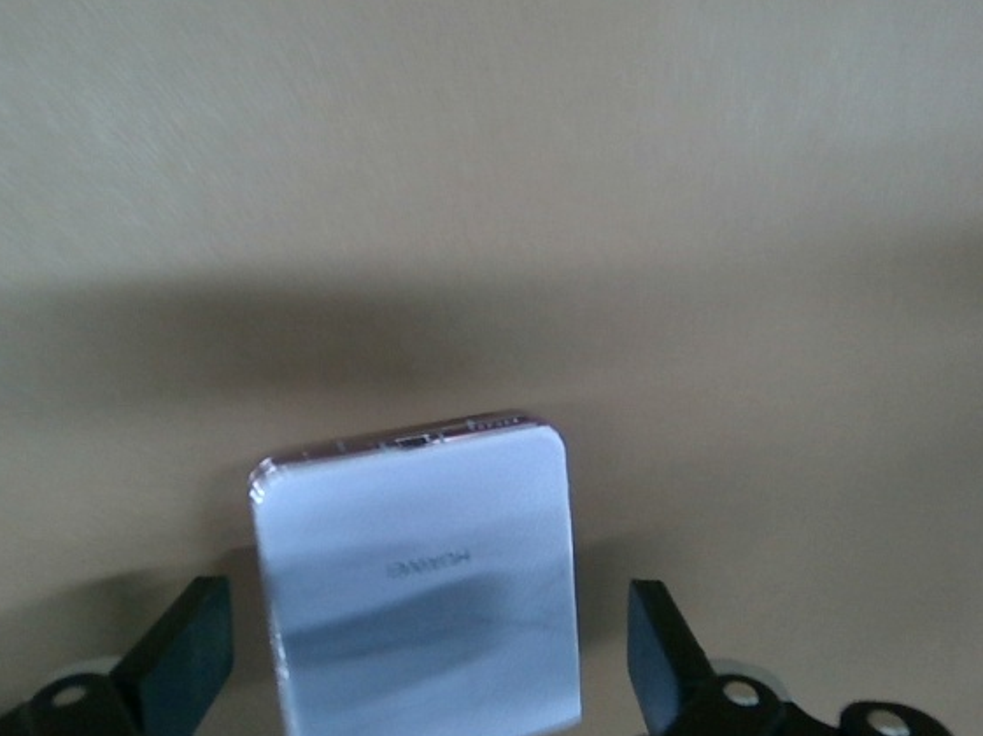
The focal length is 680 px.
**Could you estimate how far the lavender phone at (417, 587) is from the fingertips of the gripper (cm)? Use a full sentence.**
Distance from the claw tips to the lavender phone at (417, 587) is estimated at 2 cm.

